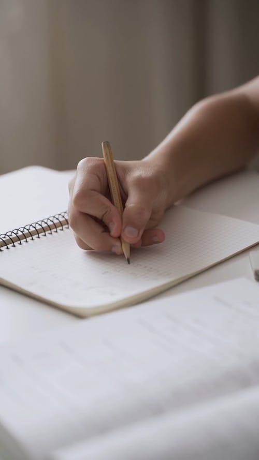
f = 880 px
(1) What's the z-distance of the pencil at x=114, y=189 from the camera?
1: 460 mm 2: 849 mm 3: 1569 mm 4: 249 mm
Solution: 2
(2) Guess how far point x=10, y=261 is from the lens.
1: 817 mm 2: 1206 mm 3: 1781 mm
Solution: 1
(3) depth of point x=246, y=198
1: 2217 mm 2: 973 mm 3: 1469 mm
Solution: 2
(4) I want to know how far point x=18, y=197 is from the camera.
1: 633 mm 2: 1013 mm
Solution: 2
(5) Tell me the distance from the viewpoint to point x=244, y=185.
1: 1023 mm 2: 1934 mm
Solution: 1
